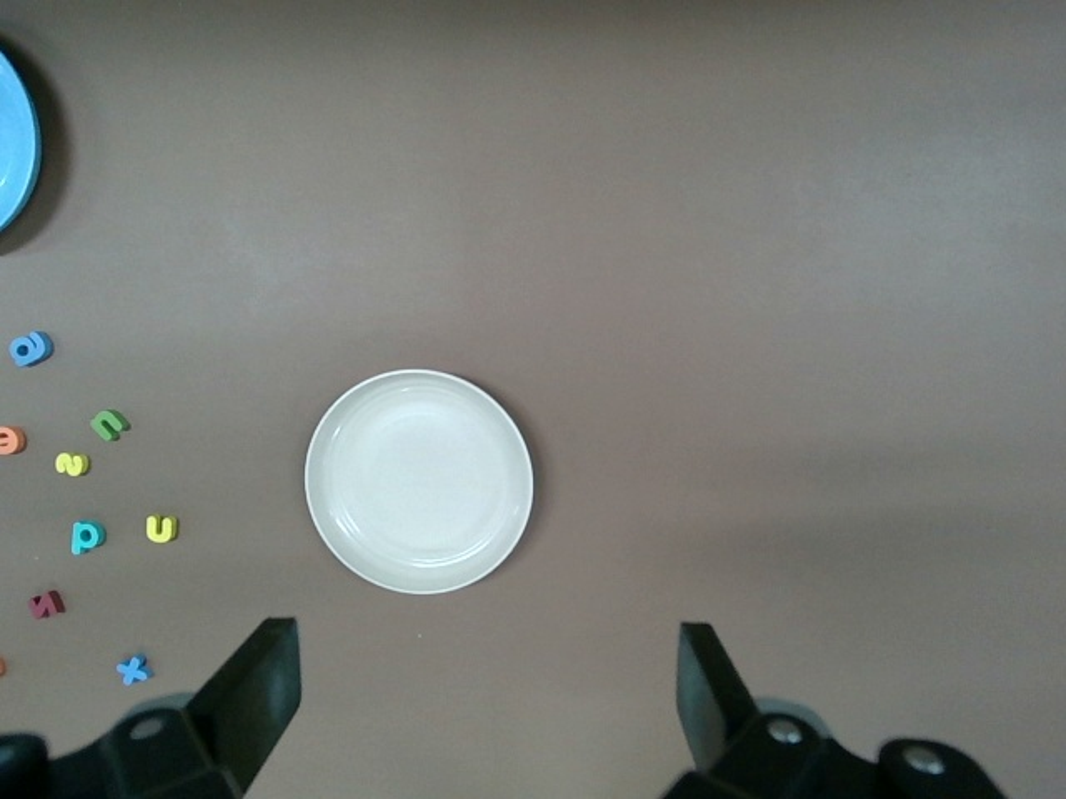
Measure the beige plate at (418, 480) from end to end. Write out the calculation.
True size ≈ 19.9 cm
Edges: (305, 481), (533, 481)
Size in the image = 533 − 305 = 228 px
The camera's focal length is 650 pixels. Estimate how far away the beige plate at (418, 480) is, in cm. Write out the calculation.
Depth = focal length × true size ÷ size in the image = 650 × 19.9 ÷ 228 = 56.7 cm
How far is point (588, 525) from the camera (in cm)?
57.6
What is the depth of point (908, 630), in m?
0.572
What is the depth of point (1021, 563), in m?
0.560
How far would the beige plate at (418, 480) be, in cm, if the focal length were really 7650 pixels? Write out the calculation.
Depth = focal length × true size ÷ size in the image = 7650 × 19.9 ÷ 228 = 667.7 cm
